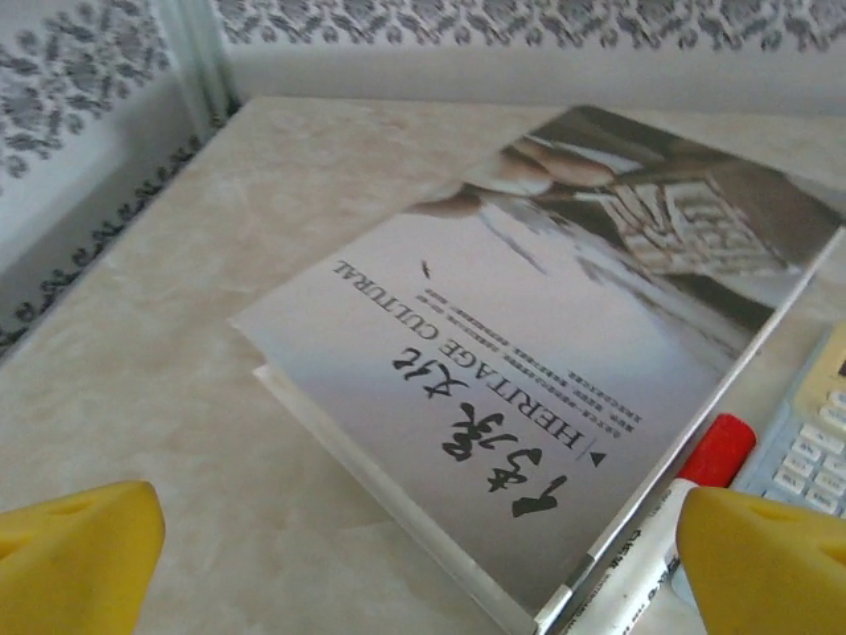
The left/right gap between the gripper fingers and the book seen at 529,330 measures 46 mm to the right.
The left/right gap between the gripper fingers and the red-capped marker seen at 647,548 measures 79 mm to the right.
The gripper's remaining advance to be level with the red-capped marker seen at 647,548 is 57 mm.
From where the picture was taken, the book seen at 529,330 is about 215 mm away.
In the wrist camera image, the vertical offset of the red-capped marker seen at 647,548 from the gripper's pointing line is 76 mm down.
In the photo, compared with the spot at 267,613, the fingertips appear higher.
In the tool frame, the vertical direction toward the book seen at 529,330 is down.
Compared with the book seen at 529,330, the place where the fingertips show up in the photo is lower.
